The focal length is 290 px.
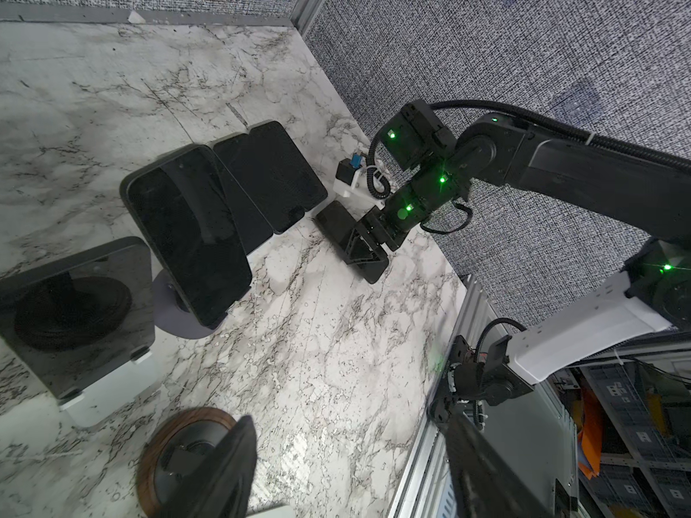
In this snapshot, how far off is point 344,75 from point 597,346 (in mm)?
708

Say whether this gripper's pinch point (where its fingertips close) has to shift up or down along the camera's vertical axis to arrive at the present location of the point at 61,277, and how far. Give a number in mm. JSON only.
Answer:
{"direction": "up", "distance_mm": 44}

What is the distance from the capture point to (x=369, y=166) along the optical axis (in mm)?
421

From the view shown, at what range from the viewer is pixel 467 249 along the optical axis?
765mm

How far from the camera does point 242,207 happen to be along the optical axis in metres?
0.406

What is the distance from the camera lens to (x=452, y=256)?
0.796 meters

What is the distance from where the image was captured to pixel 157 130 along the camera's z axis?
378 millimetres

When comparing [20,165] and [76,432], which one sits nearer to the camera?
[76,432]

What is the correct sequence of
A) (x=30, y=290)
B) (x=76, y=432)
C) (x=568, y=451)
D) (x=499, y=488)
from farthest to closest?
1. (x=568, y=451)
2. (x=76, y=432)
3. (x=30, y=290)
4. (x=499, y=488)

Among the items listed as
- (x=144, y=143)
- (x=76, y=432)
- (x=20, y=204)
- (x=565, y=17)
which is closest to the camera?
(x=76, y=432)

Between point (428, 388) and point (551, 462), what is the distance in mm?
473

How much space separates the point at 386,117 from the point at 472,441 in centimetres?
73.5

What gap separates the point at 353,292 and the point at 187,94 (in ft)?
1.214

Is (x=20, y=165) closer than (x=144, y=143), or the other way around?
(x=20, y=165)

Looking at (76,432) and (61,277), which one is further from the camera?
(76,432)

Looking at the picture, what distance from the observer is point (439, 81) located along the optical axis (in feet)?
2.024

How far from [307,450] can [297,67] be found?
64.3 cm

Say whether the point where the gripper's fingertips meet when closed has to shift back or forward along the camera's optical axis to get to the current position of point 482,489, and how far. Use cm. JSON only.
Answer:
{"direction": "back", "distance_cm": 2.5}

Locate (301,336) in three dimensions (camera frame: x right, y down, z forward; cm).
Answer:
(-6.1, 10.2, 40.3)

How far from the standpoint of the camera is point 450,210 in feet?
2.424

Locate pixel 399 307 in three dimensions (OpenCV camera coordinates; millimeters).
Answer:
(104, 88, 550)

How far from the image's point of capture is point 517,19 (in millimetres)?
511

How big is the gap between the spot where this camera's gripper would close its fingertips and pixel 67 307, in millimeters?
173

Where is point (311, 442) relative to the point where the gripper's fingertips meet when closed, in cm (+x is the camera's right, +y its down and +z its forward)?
(-4.3, 16.3, 26.8)

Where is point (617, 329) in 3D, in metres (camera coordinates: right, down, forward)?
(0.327, 0.079, 0.341)

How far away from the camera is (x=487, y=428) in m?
0.590

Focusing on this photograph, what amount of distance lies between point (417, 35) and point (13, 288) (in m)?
0.704
